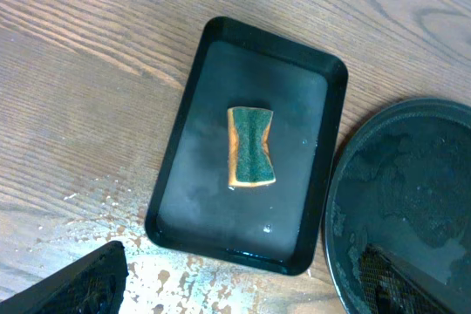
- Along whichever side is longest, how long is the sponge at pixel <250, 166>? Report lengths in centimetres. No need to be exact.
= 9
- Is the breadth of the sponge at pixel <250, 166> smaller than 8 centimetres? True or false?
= true
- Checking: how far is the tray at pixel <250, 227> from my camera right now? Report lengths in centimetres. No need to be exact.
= 34
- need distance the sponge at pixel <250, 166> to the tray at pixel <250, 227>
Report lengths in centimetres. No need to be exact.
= 8
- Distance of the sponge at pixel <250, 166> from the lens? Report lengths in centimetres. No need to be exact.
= 32
